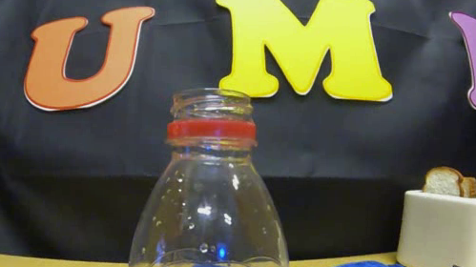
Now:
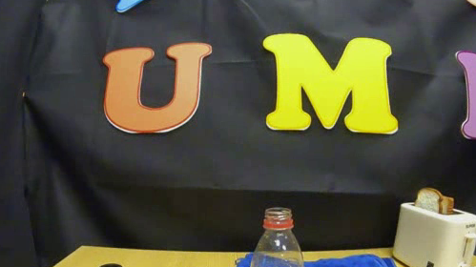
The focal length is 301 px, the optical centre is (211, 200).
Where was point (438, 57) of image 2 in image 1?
[430, 19]
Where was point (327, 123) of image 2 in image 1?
[301, 87]
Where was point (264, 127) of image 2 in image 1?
[218, 94]
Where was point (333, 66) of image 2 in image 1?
[304, 21]
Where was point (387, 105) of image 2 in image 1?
[376, 66]
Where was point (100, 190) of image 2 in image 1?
[15, 184]
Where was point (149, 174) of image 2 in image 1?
[68, 160]
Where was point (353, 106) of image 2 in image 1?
[333, 67]
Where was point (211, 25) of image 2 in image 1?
out of view
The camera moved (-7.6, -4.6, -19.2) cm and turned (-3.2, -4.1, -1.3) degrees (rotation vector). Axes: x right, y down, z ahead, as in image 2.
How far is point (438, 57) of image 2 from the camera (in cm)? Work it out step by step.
In image 1: (430, 19)
Lens distortion: too large to triangulate
Depth ≈ 54.4 cm
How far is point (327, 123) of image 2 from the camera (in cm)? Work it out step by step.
In image 1: (301, 87)
Lens distortion: too large to triangulate
Depth ≈ 65.9 cm
